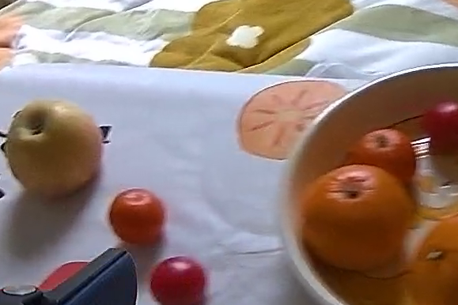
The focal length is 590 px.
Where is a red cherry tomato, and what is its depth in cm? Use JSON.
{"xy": [177, 282], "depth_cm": 31.5}
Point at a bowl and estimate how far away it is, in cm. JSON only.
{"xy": [392, 100], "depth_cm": 38.5}
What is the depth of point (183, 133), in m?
0.438
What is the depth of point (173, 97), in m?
0.474
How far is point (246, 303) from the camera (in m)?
0.322
